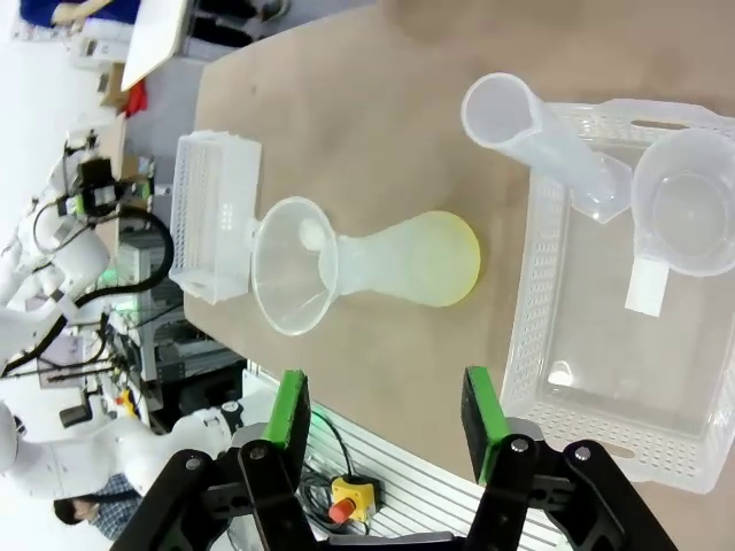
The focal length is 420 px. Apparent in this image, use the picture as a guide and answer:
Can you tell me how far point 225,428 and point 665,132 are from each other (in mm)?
887

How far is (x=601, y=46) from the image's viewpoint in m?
0.316

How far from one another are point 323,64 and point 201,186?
38.2 cm

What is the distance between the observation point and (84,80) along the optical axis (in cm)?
284.7

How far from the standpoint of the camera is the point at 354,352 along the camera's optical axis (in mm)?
568

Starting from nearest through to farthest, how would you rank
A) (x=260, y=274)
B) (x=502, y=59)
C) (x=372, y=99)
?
(x=260, y=274)
(x=502, y=59)
(x=372, y=99)

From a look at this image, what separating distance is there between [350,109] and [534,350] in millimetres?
387

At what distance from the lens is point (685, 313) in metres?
0.298

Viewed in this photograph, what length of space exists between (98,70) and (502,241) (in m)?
4.116

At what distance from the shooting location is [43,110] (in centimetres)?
260.9

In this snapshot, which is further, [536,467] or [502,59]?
[502,59]

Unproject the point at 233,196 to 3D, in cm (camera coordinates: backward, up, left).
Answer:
(-66.1, 14.5, 22.7)

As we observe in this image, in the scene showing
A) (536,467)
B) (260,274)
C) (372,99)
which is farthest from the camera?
(372,99)

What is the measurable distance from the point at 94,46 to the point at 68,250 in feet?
11.046

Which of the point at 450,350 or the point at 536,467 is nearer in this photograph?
the point at 536,467

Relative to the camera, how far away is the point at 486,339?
43.7 cm

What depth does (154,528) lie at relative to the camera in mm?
73

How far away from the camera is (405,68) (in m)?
0.469

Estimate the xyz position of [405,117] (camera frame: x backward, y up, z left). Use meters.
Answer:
(-0.478, 0.201, -0.044)

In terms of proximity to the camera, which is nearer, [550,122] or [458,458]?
[550,122]

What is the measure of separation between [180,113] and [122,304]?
1919 mm

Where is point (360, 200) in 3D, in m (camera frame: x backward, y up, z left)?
(-0.537, 0.109, 0.013)

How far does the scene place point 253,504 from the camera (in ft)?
0.279
